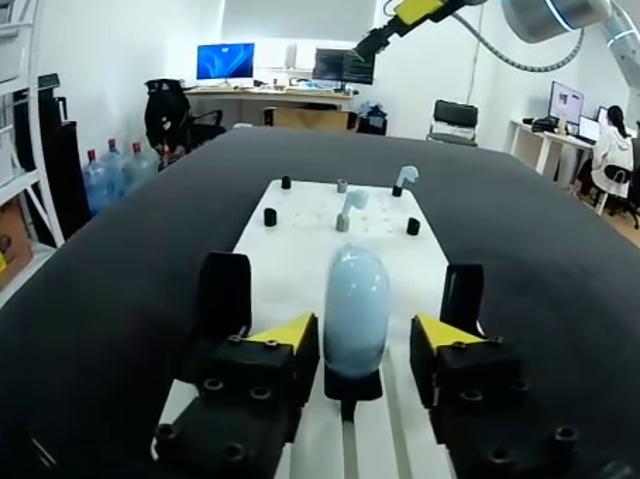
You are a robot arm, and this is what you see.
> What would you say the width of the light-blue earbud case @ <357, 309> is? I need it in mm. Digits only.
21
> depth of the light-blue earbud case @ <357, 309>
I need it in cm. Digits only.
8.9
